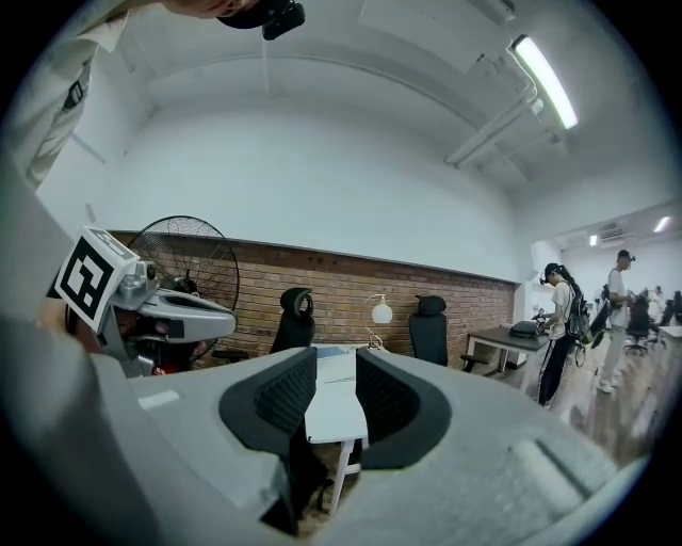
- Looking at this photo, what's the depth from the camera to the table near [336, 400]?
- 517 millimeters
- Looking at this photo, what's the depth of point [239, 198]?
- 1017 millimeters
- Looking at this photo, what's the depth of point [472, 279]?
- 1560 millimeters
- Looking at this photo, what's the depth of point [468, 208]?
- 1492 millimeters
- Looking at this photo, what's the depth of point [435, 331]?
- 1186 millimeters
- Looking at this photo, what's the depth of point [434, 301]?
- 1238 millimeters
